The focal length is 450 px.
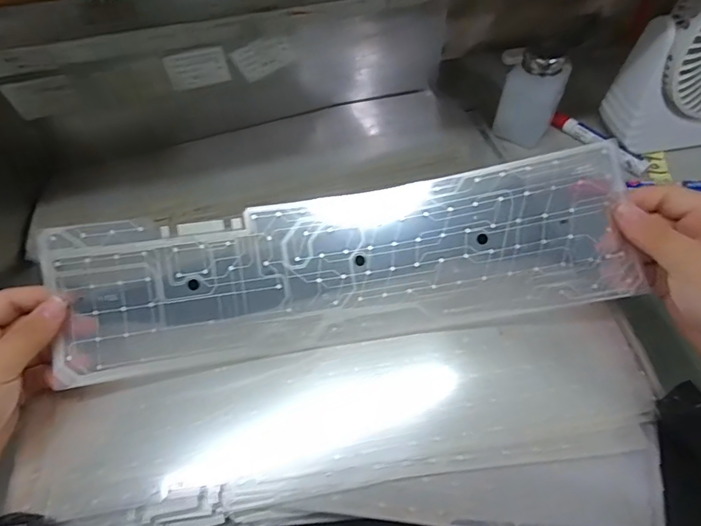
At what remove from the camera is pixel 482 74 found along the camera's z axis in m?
0.599

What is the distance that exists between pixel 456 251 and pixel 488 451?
14.1 centimetres

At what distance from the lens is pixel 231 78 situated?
0.477m

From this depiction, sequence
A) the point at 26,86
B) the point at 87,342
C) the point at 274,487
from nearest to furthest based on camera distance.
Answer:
the point at 274,487 < the point at 87,342 < the point at 26,86

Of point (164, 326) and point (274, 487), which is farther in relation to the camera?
point (164, 326)

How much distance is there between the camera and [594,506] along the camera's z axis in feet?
0.960

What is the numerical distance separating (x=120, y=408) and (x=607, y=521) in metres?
0.334

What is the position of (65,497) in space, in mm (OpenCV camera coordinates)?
(-184, 151, 291)

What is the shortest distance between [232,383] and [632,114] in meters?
0.465

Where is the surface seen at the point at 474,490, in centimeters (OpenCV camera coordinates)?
(8.0, 14.8, 29.2)

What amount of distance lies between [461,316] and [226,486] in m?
0.197

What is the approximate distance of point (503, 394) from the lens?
0.314 metres

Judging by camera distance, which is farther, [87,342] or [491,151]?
[491,151]

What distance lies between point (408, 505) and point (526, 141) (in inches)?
15.70

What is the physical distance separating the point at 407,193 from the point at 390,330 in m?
0.107

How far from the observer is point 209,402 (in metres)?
0.320

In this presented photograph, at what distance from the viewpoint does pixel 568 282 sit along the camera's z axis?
1.063 ft

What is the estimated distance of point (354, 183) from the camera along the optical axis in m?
0.538

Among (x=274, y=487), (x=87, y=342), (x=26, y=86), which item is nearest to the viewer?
(x=274, y=487)

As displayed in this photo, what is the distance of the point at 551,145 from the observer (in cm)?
52.3

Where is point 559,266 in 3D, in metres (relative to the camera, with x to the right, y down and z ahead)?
(0.152, 0.003, 0.327)

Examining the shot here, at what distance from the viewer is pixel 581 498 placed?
0.293 metres

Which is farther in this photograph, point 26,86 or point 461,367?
point 26,86
